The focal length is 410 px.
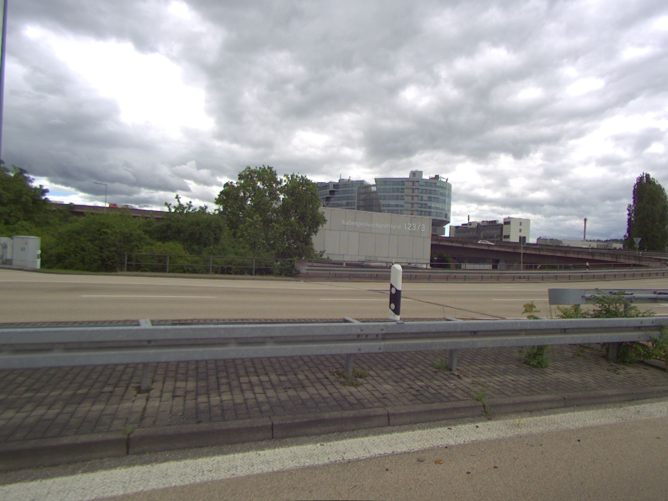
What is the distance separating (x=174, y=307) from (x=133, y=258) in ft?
57.4

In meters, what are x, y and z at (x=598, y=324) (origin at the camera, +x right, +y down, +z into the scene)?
(3.38, 0.90, 5.21)

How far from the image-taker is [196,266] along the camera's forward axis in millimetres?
23636

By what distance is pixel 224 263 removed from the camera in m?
24.8

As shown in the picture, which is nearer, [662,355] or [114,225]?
[662,355]

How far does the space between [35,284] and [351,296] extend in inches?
350

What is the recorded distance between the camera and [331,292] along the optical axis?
13358mm

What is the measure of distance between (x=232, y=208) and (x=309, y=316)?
47.5 m

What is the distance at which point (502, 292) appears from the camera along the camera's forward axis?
1535 centimetres

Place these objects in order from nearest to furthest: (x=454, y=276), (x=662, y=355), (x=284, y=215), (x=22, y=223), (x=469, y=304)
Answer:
(x=662, y=355), (x=469, y=304), (x=454, y=276), (x=22, y=223), (x=284, y=215)

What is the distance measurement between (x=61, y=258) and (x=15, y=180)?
11858 millimetres

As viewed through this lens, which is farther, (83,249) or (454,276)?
(454,276)

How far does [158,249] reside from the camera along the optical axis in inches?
941

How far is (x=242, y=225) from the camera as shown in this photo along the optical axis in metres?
49.4

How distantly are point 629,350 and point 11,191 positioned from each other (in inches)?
1511

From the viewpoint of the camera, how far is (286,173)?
58.1 metres

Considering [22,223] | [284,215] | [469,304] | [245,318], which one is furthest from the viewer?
[284,215]

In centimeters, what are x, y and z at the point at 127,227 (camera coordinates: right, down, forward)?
(-1276, -139, 2560)

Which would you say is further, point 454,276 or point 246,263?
point 454,276

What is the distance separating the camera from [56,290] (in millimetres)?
10416

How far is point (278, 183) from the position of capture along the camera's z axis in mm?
60361

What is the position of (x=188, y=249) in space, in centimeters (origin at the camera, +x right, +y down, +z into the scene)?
(-923, -4, 2620)

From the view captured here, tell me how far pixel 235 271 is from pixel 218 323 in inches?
754
